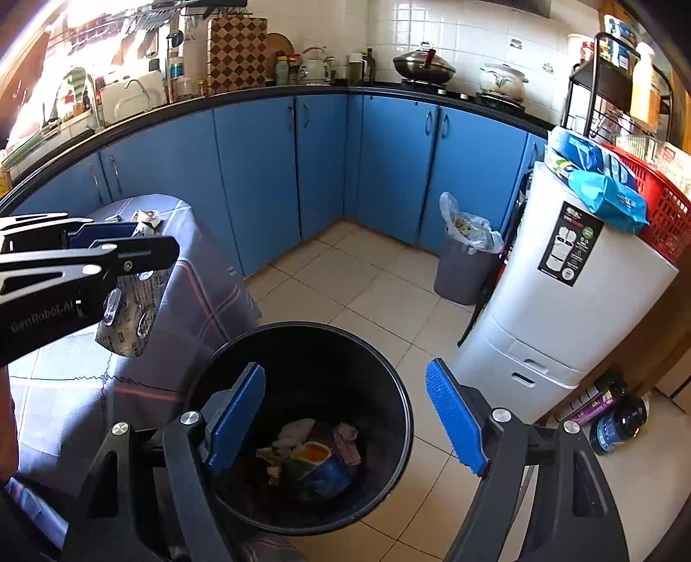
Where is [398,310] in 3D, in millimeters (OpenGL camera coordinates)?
(211, -68, -1037)

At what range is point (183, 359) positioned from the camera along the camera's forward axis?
0.755 feet

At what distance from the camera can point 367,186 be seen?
50.22 inches

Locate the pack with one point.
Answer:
[129,311]

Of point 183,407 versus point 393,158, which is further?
point 393,158

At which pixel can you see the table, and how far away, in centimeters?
(194, 276), 27.2 centimeters

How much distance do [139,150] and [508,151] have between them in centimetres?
123.9

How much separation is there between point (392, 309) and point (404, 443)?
0.852 metres

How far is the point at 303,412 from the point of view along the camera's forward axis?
1.373ft

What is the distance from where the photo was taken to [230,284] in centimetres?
36.4

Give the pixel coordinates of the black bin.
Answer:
[391,389]

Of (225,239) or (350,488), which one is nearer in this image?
(350,488)

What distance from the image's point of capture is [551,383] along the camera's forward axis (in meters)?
0.455

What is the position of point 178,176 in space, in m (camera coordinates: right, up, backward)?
(-0.500, 0.349, -0.622)

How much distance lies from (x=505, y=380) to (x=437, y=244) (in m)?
0.825

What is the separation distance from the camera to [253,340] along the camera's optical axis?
277 mm

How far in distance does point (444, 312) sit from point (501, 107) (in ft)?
3.297

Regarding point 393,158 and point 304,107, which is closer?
point 304,107

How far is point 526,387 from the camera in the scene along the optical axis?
511 mm

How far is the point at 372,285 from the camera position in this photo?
1132 mm
